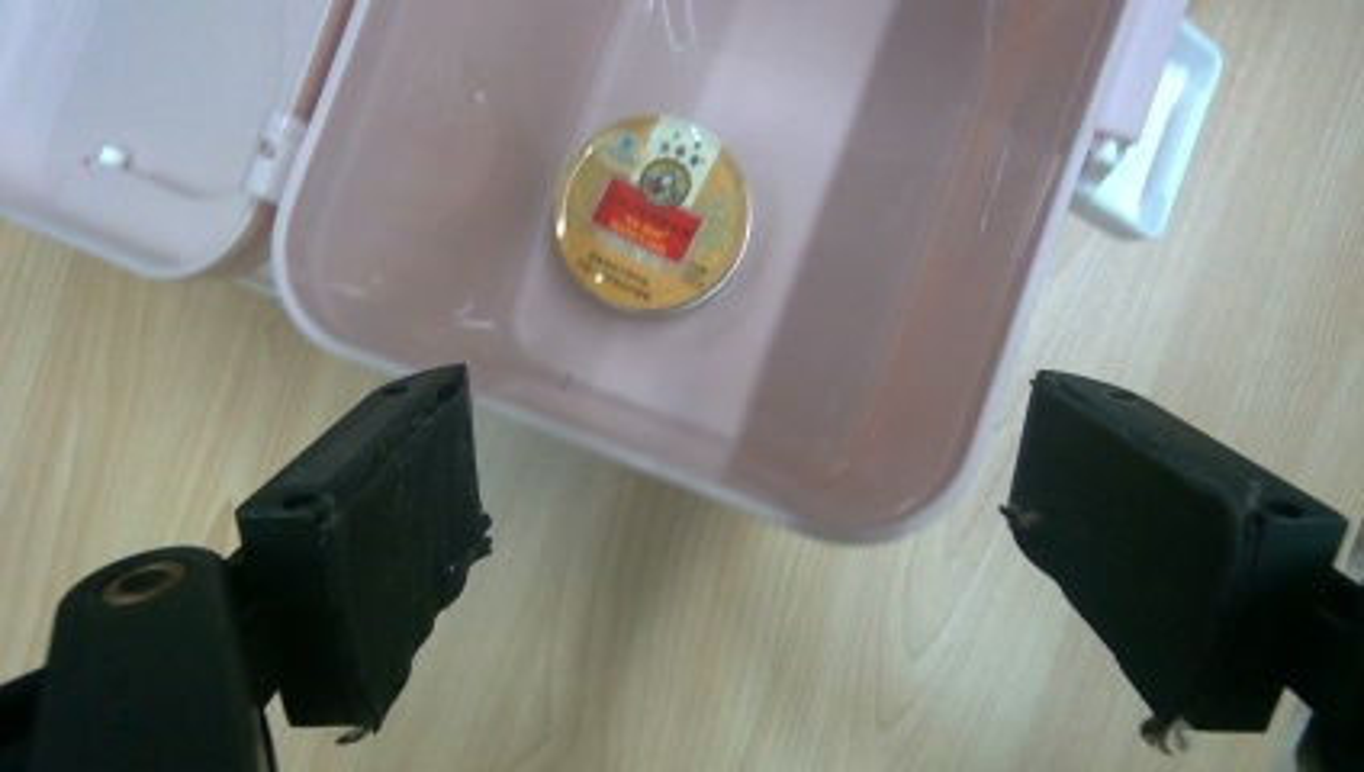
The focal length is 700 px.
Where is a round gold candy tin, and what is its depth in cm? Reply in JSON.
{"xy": [651, 217], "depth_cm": 26.0}
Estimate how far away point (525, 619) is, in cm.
27.4
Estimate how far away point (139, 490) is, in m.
0.296
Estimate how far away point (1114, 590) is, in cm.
8.0
